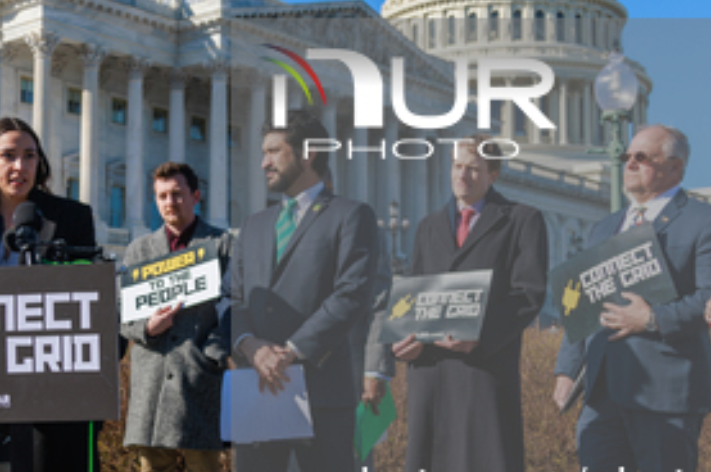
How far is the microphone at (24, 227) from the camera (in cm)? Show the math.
Edges: (31, 201), (20, 253)
Actual size across the view ≈ 19.2 cm
Size in pixels = √((31 - 20)² + (253 - 201)²) = 53 px
Focal length ≈ 1220 px
Distance from the camera = focal length · actual size / size in pixels = 1220 · 19.2 / 53 = 442.0 cm
